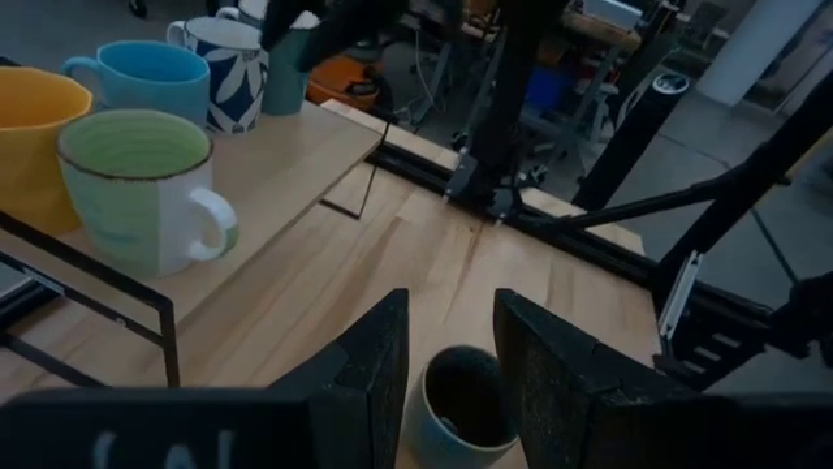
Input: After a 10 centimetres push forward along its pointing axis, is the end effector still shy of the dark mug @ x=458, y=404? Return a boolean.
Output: True
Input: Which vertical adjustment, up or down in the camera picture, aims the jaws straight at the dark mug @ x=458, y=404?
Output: down
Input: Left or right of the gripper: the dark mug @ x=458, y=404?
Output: right
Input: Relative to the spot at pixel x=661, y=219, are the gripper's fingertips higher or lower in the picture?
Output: Lower
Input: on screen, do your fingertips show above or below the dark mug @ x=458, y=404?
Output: Above
